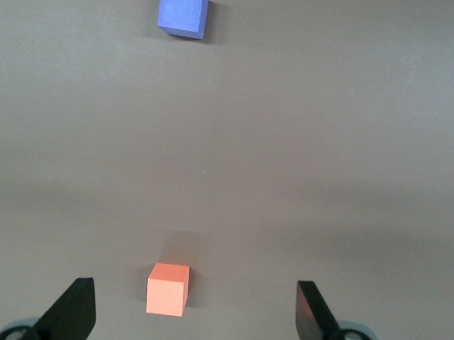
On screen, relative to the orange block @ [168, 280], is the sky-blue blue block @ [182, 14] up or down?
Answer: Up
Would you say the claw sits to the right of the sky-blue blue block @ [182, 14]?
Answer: Yes
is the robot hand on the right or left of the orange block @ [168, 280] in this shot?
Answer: Right
